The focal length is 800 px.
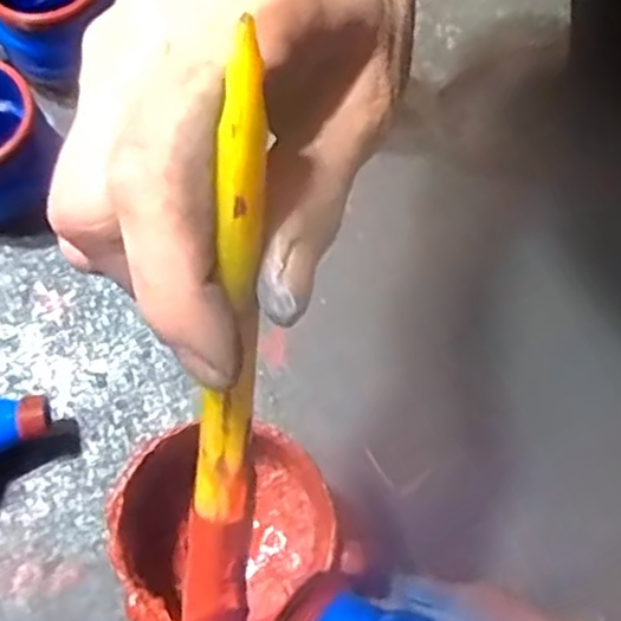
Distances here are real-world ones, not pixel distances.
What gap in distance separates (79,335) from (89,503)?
0.340 feet

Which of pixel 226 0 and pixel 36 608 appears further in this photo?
pixel 36 608

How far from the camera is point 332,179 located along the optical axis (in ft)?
0.595

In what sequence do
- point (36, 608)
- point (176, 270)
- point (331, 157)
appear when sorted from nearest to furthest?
point (176, 270) → point (331, 157) → point (36, 608)

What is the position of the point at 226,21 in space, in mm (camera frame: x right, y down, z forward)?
(-17, -58, 159)

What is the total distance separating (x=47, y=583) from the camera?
18.09 inches

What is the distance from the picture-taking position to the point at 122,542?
39.4cm

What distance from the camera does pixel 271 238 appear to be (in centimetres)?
16.6

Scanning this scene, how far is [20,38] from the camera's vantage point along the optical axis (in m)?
0.500

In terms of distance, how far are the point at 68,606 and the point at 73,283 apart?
0.635 feet

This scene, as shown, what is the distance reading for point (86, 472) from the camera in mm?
478

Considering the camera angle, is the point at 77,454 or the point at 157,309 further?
the point at 77,454

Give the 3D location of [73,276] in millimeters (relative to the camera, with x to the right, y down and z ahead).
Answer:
(-152, -22, 515)

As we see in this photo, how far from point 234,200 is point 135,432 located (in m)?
0.361

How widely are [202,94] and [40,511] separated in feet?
1.255

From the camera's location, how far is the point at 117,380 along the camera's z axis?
19.59 inches

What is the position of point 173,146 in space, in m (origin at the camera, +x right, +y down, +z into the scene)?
(-0.026, -0.031, 0.149)

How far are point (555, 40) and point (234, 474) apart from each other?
1.544 ft

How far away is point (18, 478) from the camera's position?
0.474 meters

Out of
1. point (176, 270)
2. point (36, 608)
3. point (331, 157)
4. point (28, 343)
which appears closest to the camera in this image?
point (176, 270)

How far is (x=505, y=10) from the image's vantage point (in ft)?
1.964

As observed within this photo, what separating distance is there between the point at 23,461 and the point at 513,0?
47.6cm

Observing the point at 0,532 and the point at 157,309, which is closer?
the point at 157,309
